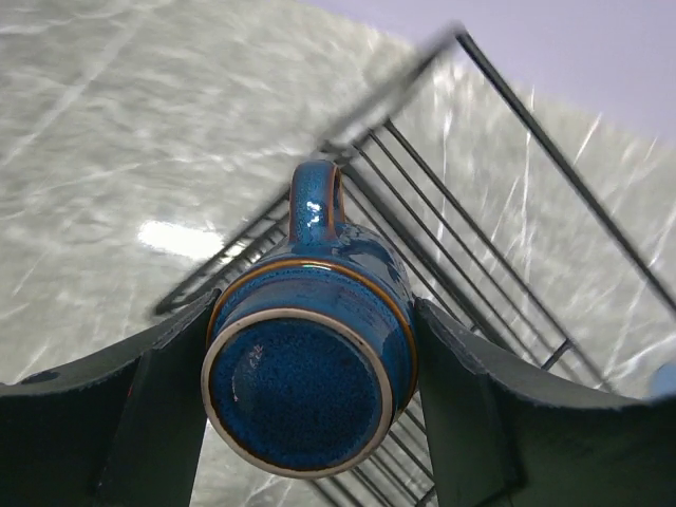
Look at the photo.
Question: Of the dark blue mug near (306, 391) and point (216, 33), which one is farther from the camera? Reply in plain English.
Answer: Point (216, 33), by depth.

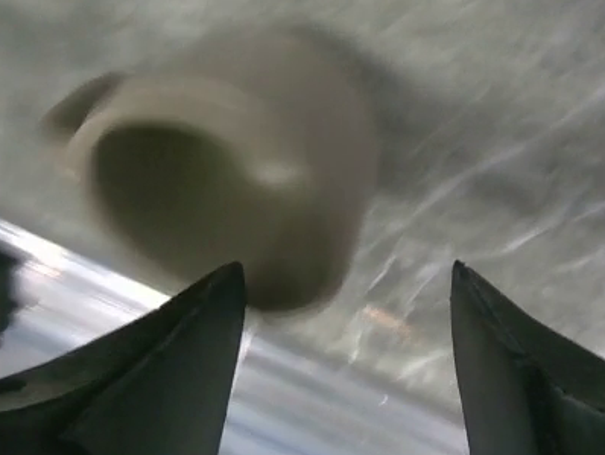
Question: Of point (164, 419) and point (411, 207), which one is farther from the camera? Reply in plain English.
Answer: Point (411, 207), by depth.

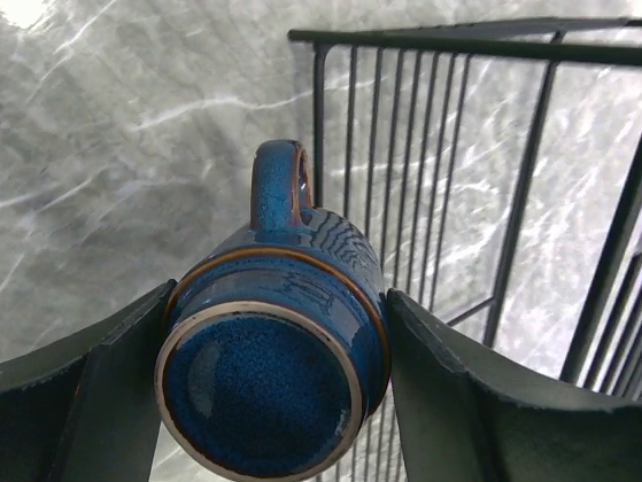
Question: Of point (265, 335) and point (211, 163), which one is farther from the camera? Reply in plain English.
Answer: Point (211, 163), by depth.

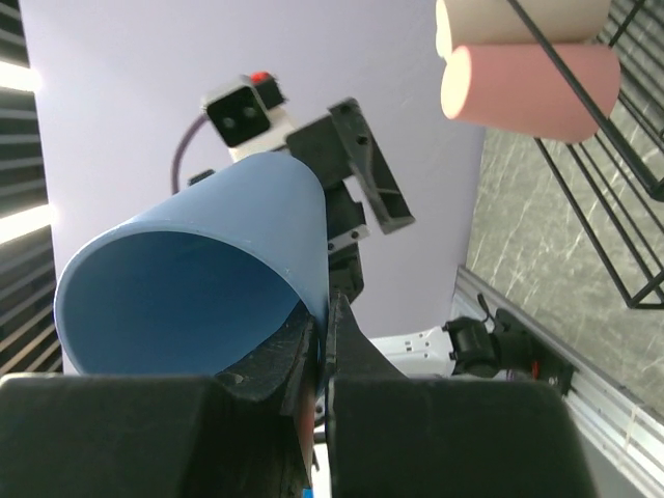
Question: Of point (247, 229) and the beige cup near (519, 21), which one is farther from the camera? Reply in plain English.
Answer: The beige cup near (519, 21), by depth.

